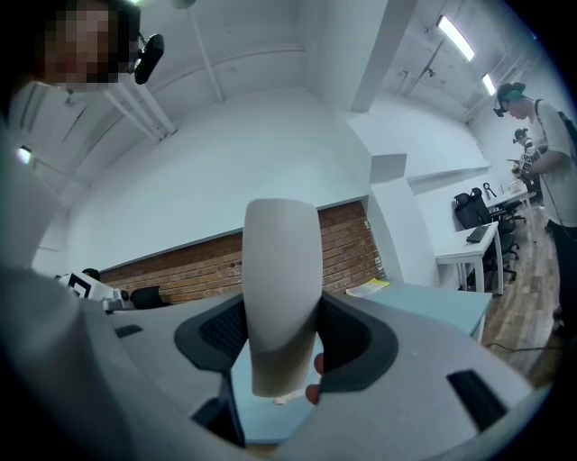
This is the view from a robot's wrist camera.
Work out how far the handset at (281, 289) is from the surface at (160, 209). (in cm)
Around 139.3 centimetres.
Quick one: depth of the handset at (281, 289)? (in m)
Around 0.085 metres.
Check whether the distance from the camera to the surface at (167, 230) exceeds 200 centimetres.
No.
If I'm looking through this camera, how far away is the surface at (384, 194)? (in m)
Around 0.897 metres.
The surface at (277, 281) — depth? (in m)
Around 0.086 metres.
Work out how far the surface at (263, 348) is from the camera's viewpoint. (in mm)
Around 84 millimetres.
